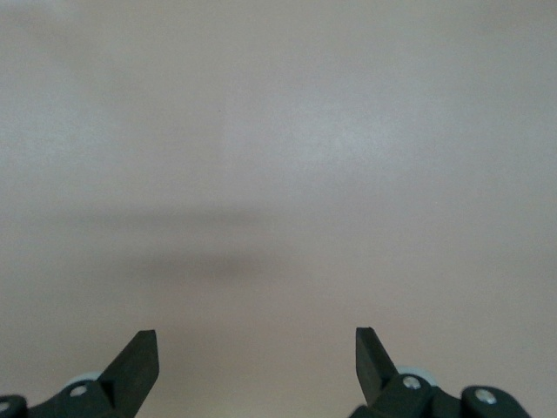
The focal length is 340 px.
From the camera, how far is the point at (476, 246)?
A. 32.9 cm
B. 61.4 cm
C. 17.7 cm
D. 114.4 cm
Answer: B.
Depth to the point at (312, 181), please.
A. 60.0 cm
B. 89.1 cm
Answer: A.
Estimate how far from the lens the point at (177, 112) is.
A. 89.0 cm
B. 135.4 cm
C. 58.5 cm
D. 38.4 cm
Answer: C.
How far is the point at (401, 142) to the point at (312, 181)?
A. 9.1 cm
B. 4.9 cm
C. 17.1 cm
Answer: C.
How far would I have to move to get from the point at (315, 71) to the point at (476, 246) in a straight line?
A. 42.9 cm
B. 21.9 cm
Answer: A.
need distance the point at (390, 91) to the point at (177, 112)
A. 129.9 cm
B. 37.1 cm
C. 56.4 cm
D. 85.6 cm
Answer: B.
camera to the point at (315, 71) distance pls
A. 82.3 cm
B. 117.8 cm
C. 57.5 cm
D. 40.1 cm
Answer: C.
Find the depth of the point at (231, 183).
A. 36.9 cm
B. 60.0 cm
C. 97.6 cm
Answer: B.
